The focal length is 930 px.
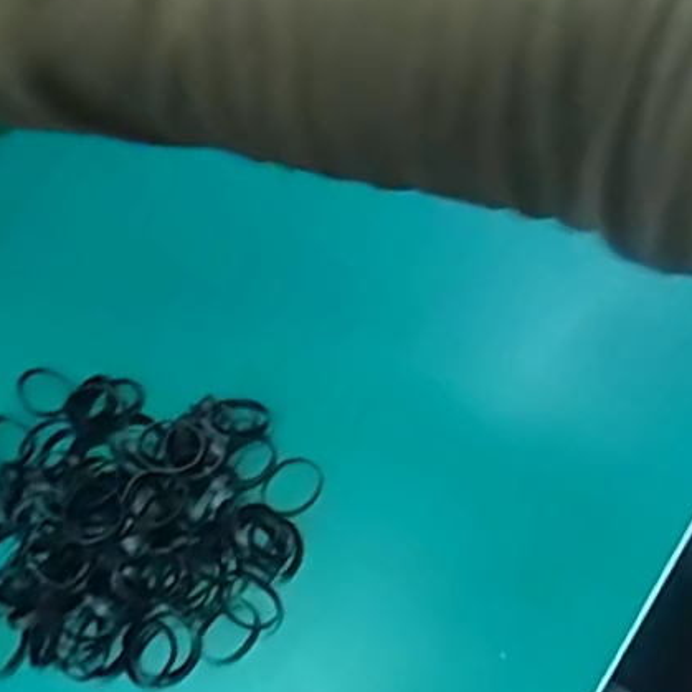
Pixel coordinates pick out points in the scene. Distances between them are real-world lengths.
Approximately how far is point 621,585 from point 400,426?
0.14 m

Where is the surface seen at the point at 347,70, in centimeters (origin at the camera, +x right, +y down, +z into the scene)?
(0.1, -8.1, 27.7)

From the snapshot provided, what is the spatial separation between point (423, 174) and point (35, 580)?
0.749 feet

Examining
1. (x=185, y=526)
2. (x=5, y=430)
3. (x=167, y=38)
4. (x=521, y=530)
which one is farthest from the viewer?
(x=521, y=530)

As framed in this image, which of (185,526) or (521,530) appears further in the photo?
(521,530)

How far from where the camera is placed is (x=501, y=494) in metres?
0.49

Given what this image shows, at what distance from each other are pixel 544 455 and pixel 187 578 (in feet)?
0.62

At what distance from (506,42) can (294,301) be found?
24.6 cm

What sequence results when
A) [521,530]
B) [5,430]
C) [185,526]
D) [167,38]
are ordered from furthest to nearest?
[521,530], [5,430], [185,526], [167,38]

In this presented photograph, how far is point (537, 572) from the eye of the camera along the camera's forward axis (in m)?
0.48

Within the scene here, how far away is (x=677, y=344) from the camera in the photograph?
41.9 centimetres

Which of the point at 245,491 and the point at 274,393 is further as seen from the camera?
the point at 274,393

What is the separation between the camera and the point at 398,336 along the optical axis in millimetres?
474

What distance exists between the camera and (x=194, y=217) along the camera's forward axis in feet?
1.58

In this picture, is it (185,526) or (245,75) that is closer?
(245,75)

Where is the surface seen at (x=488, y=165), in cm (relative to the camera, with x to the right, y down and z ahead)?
(4.5, -5.7, 29.5)

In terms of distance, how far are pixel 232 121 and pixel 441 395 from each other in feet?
0.72

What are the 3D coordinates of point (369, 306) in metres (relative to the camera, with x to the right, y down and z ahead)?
(0.012, -0.020, 0.475)

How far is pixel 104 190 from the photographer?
48.8 centimetres

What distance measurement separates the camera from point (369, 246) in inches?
18.22

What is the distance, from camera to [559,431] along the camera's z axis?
0.47 metres

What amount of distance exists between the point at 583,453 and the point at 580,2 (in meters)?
0.27

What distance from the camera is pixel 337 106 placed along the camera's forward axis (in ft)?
0.94
